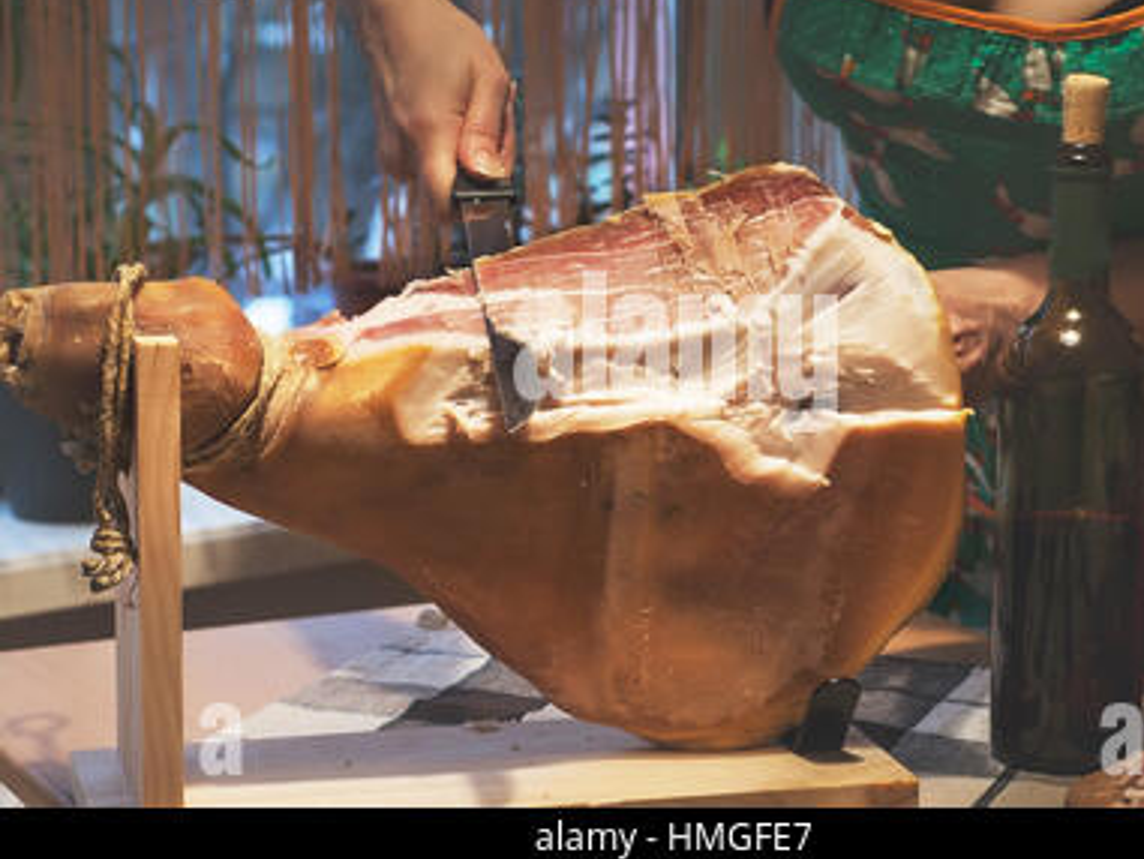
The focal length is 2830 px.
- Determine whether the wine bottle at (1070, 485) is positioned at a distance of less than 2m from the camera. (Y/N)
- Y
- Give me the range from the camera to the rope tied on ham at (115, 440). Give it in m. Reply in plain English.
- It's 1.26m away.
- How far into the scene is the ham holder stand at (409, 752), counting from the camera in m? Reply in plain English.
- Maybe 1.37m.
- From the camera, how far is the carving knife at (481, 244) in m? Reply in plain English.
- 1.40m.
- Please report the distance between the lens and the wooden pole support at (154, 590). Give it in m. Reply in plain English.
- The wooden pole support at (154, 590) sits about 1.24m away.
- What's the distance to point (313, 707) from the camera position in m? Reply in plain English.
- I'd estimate 1.48m.
